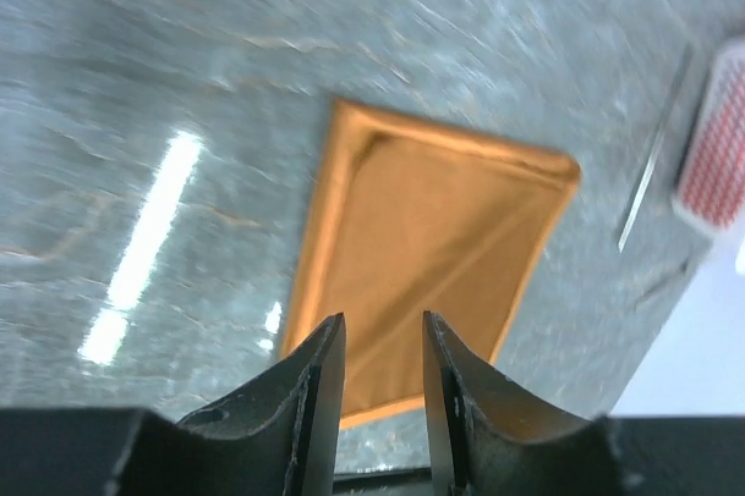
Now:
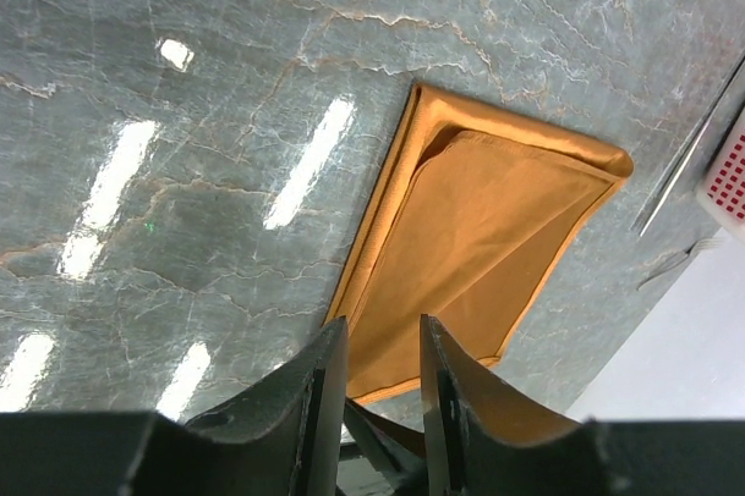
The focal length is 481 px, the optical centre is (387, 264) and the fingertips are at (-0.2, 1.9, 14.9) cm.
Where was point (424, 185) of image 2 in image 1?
[363, 194]
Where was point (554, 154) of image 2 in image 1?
[496, 163]
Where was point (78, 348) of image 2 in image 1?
[33, 358]
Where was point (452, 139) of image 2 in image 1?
[383, 151]
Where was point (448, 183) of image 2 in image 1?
[388, 192]
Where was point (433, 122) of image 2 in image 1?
[361, 136]
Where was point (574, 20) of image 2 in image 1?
[485, 38]
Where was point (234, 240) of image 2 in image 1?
[177, 250]
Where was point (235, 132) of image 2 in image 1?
[164, 148]
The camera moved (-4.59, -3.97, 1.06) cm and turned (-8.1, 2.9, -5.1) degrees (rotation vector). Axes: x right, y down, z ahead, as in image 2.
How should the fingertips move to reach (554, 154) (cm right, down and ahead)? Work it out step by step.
In image 1: (496, 163)
Lens distortion: small
Without the rotation = (496, 163) rotated by (8.1, -2.9, 5.1) degrees = (486, 100)
Disparity in x = 486 - 554 = -68 px
Pixels from centre = 486 - 387 = 99 px
Depth = (focal length × move right - pixels from centre × move ahead) / disparity = (481 × (-4.59) - 99 × 1.06) / (-68) = (-2207.79 - 104.94) / (-68) = -2312.73 / (-68) = 34.0 cm
Right of the camera = (x - centre x) × depth / focal length = (554 - 387) × 34.0 / 481 = 11.8 cm
Down from the camera = (y - centre y) × depth / focal length = (154 - 264) × 34.0 / 481 = -7.8 cm
From the fingertips = (right, down, depth) - fingertips = (11.8, -7.8, 34.0) - (-0.2, 1.9, 14.9) = (12.0, -9.7, 19.1) cm
Between the fingers? no
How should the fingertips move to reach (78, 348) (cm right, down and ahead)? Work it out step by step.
In image 1: (33, 358)
Lens distortion: small
Without the rotation = (33, 358) rotated by (8.1, -2.9, 5.1) degrees = (-5, 258)
Disparity in y = 258 - 348 = -90 px
Pixels from centre = 258 - 264 = -6 px
Depth = (focal length × move down - pixels from centre × move ahead) / disparity = (481 × (-3.97) - (-6) × 1.06) / (-90) = (-1909.57 - (-6.36)) / (-90) = -1903.21 / (-90) = 21.1 cm
Right of the camera = (x - centre x) × depth / focal length = (78 - 387) × 21.1 / 481 = -13.6 cm
Down from the camera = (y - centre y) × depth / focal length = (348 - 264) × 21.1 / 481 = 3.7 cm
From the fingertips = (right, down, depth) - fingertips = (-13.6, 3.7, 21.1) - (-0.2, 1.9, 14.9) = (-13.4, 1.8, 6.2) cm
Between the fingers? no
